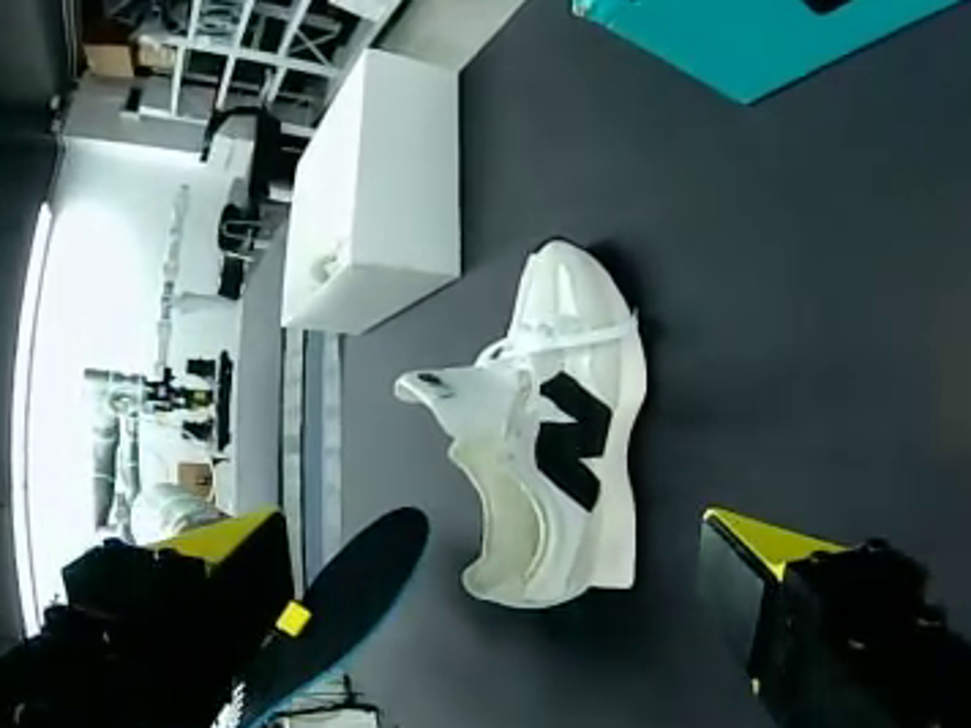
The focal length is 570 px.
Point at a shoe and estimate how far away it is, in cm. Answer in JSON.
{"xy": [538, 418], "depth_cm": 39.5}
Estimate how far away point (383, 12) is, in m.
3.32
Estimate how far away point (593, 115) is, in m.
0.51
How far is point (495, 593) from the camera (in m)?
0.37
